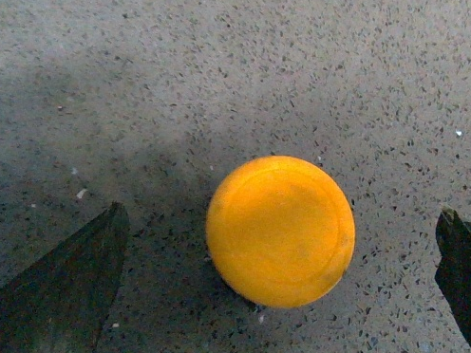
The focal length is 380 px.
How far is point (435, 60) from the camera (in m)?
0.207
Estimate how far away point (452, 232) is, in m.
0.093
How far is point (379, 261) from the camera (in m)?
0.161
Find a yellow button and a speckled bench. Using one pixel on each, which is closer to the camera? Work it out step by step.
Yellow button: at (280, 231), depth ≈ 9.0 cm
Speckled bench: at (226, 19), depth ≈ 21.1 cm
Comparison: 9.0 < 21.1
Answer: yellow button
